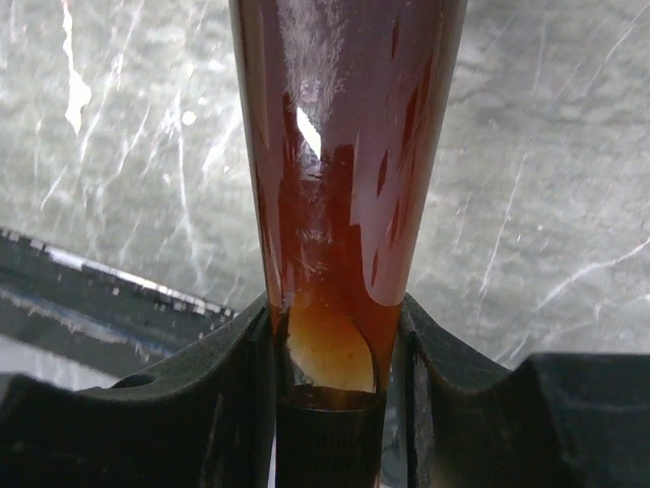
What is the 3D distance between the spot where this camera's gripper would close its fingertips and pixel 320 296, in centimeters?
3.5

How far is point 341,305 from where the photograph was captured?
11.6 cm

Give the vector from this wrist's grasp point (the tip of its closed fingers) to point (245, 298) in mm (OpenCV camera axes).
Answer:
(-63, 22, 178)

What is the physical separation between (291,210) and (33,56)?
280 millimetres

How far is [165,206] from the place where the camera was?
315 mm

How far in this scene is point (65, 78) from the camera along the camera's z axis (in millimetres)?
295

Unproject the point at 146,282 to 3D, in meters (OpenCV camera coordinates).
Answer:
(-0.137, 0.029, 0.351)

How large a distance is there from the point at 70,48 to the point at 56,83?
0.028 metres

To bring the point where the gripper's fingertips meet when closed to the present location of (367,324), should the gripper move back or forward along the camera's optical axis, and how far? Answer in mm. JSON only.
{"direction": "back", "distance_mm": 30}

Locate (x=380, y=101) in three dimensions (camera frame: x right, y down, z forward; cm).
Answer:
(1.3, -3.4, 10.3)

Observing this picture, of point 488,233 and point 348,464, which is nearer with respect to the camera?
point 348,464

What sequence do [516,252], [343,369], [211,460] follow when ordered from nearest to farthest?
[211,460], [343,369], [516,252]

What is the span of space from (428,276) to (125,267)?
232 mm

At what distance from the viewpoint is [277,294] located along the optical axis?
12.3 cm

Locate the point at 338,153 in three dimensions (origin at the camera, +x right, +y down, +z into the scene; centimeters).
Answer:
(0.3, -2.2, 10.5)

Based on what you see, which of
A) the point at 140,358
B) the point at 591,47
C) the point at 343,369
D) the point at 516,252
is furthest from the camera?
the point at 140,358

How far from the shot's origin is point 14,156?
1.108ft

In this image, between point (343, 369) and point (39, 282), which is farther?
point (39, 282)

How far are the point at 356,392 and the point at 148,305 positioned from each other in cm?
28.4

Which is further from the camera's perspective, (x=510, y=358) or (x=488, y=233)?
(x=510, y=358)

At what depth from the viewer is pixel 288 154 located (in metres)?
0.108

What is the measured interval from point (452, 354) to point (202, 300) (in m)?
0.283

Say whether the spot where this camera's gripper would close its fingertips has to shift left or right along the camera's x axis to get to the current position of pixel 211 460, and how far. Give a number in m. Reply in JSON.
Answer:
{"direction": "left", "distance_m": 0.023}

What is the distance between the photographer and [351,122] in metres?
0.103

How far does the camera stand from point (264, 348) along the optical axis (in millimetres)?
105

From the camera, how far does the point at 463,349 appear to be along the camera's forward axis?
0.089 metres

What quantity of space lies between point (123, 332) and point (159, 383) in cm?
34.6
